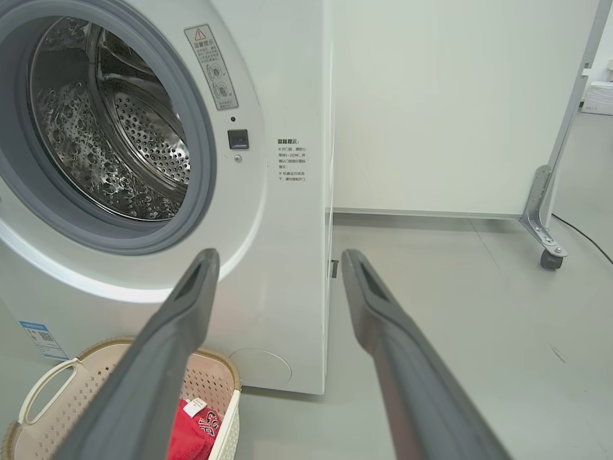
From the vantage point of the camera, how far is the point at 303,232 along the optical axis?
0.35m

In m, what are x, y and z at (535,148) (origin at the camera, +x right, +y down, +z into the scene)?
(0.580, -0.206, 0.876)

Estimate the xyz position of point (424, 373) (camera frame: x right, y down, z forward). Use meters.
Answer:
(0.025, 0.030, 0.066)

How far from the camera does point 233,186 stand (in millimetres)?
351

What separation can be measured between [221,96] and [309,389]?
0.45 meters

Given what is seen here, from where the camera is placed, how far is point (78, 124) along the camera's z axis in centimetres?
59.5

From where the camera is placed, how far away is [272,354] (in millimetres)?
462

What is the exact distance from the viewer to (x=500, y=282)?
2.628ft

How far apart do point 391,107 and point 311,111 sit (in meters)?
0.64

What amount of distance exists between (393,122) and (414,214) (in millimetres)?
279

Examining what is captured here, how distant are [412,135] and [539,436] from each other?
701 millimetres

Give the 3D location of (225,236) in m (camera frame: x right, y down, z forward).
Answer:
(-0.102, 0.008, 0.382)

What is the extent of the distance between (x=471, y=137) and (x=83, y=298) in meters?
0.95

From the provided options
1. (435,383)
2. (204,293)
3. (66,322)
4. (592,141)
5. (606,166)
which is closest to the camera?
(435,383)

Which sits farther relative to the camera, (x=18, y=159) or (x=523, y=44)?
(x=523, y=44)

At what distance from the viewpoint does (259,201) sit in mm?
352

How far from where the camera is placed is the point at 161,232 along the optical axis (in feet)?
1.26

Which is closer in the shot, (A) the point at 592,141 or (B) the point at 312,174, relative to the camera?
(B) the point at 312,174

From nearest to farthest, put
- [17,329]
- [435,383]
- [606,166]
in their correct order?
[435,383] < [17,329] < [606,166]

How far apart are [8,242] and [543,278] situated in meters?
1.09

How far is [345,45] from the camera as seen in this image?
813mm

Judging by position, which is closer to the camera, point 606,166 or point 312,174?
point 312,174

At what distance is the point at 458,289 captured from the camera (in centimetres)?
78.1
